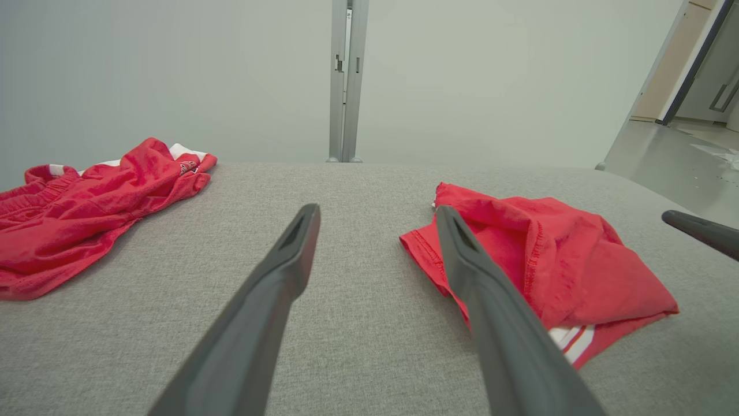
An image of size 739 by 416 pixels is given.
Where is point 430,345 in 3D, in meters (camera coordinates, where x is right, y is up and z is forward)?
(0.046, -0.109, 0.209)

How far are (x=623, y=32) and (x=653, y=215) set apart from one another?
0.69m

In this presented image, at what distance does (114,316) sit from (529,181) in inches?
21.77

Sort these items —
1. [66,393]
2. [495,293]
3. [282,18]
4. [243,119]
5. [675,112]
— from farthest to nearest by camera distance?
[675,112], [243,119], [282,18], [66,393], [495,293]

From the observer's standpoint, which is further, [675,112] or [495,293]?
[675,112]

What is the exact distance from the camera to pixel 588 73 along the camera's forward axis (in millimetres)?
832

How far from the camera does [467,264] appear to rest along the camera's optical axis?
0.266ft

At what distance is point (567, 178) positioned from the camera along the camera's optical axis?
52.1 cm

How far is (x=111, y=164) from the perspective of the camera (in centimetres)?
37.8

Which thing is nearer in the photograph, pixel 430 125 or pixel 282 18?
pixel 282 18

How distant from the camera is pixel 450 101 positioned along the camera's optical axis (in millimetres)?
792

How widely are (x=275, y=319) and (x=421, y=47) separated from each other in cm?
77.3

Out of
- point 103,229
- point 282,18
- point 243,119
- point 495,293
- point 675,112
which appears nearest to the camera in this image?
point 495,293

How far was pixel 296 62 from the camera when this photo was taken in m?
0.66

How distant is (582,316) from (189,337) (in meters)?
0.29

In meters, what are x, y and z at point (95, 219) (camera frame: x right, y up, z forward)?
(-0.248, -0.018, 0.244)

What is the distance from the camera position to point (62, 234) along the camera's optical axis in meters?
0.22

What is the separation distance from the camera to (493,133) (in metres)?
0.88

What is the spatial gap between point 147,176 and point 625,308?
50.1 centimetres

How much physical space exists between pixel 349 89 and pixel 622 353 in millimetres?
697

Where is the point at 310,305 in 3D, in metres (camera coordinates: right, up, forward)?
(-0.047, -0.085, 0.226)

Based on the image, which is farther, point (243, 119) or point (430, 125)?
point (430, 125)

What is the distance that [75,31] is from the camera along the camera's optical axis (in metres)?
0.54
